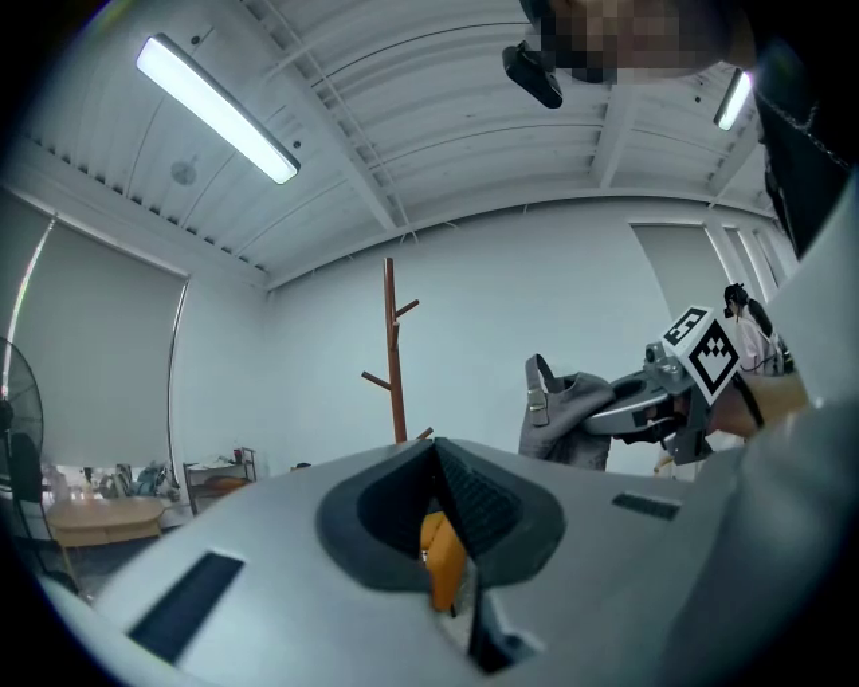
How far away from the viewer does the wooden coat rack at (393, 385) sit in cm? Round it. 54
